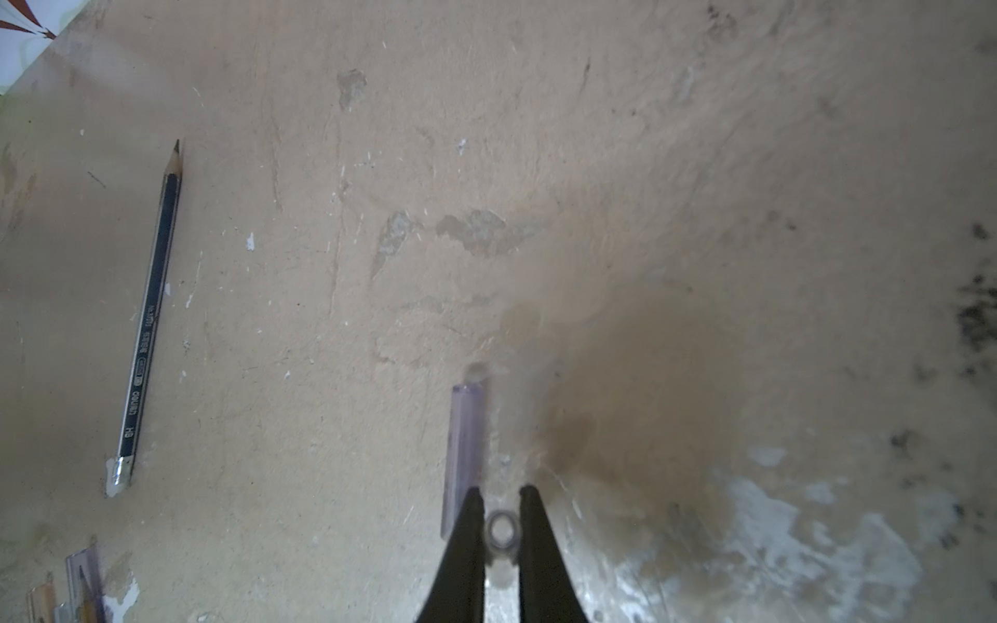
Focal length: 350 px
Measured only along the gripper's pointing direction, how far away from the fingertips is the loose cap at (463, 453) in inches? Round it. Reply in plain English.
Counting only the direction the gripper points, the loose cap at (463, 453) is ahead of the jaw tips by 1 inch.
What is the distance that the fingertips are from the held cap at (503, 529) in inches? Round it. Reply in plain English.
The held cap at (503, 529) sits 1 inch from the gripper's fingertips.
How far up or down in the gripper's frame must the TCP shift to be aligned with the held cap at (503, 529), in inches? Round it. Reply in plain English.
The TCP, moving up or down in the gripper frame to center on the held cap at (503, 529), needs to go 1 inch down.
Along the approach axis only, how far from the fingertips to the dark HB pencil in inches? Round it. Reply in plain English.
Moving straight along its axis, the tool tip reaches the level of the dark HB pencil after 4 inches.
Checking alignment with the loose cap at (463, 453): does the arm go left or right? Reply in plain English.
In this image, the loose cap at (463, 453) sits on the gripper's left.
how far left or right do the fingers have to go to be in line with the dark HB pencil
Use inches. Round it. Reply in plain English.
Laterally, the dark HB pencil lies away from the gripper tips by 8 inches left.
